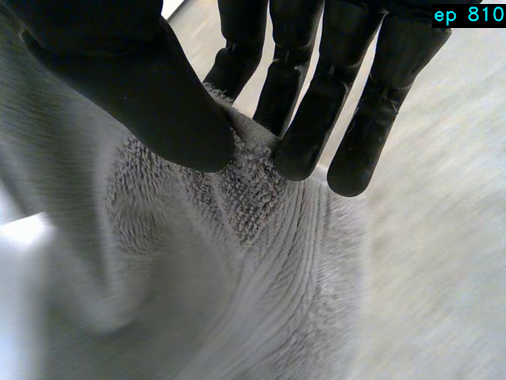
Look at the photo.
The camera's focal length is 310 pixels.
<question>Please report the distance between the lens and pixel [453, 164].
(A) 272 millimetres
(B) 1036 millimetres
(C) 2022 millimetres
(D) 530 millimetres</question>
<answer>(D)</answer>
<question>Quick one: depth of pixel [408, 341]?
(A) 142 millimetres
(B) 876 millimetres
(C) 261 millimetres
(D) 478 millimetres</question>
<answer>(D)</answer>
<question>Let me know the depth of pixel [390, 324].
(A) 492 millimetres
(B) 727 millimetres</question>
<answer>(A)</answer>
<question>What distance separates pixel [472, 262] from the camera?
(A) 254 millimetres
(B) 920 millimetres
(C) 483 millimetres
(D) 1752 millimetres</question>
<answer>(C)</answer>
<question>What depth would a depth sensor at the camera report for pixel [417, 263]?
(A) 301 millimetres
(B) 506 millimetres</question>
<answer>(B)</answer>
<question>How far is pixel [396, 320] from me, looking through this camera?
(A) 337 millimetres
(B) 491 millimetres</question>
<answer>(B)</answer>
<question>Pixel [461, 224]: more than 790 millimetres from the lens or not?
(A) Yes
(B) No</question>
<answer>(B)</answer>
